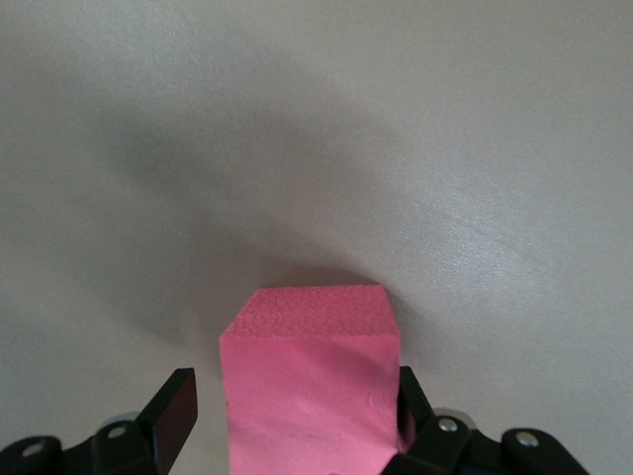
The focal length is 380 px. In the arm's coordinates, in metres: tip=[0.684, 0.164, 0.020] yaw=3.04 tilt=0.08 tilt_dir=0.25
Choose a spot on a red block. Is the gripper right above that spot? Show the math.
Red block: pixel (312, 381)
Going straight down, the gripper lands at: (293, 378)
Gap right in the picture ≈ 0.012 m
Gap up in the picture ≈ 0.020 m
Picture right, in the arm's axes = (cos(yaw), sin(yaw)) = (cos(3.04), sin(3.04)) = (-0.995, 0.101)
Picture up, in the arm's axes = (-sin(yaw), cos(yaw)) = (-0.101, -0.995)
Move = gap right × picture right + gap up × picture up = 0.012 × (-0.995, 0.101) + 0.020 × (-0.101, -0.995) = (-0.014, -0.019) m
Target = tip + move = (0.684, 0.164) + (-0.014, -0.019) = (0.670, 0.145) m
Length of the move = √((-0.014)² + (-0.019)²) = 0.024 m
Lined up (within 0.02 m)? 0.024 ≥ 0.02, so no
